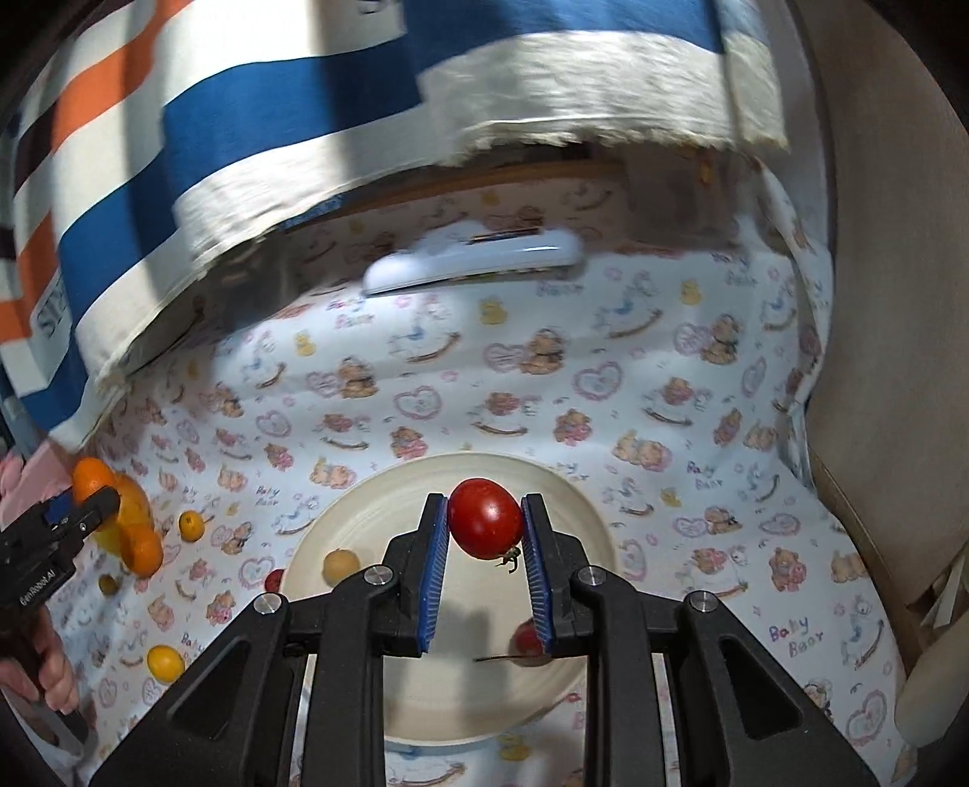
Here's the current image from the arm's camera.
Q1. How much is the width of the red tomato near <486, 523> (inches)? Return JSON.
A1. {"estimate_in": 1.0}

